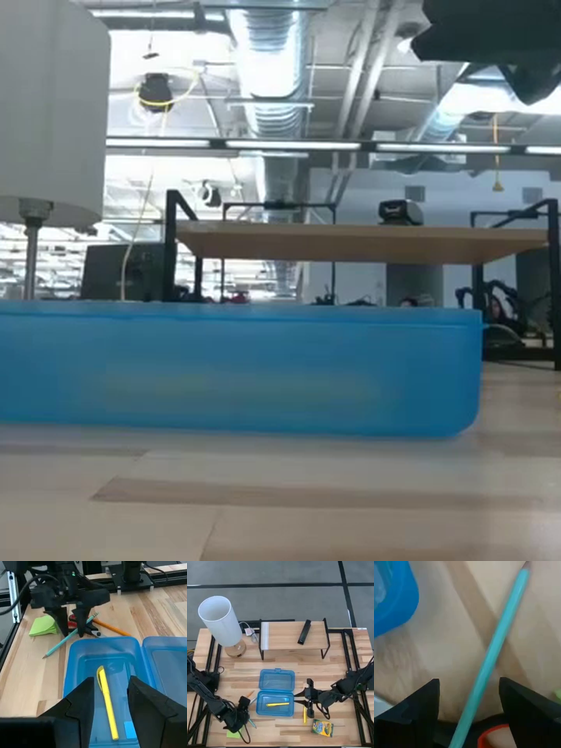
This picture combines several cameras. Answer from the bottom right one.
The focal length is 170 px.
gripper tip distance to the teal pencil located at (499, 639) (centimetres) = 3.6
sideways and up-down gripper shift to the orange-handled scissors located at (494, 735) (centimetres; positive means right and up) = (+1.8, -3.4)
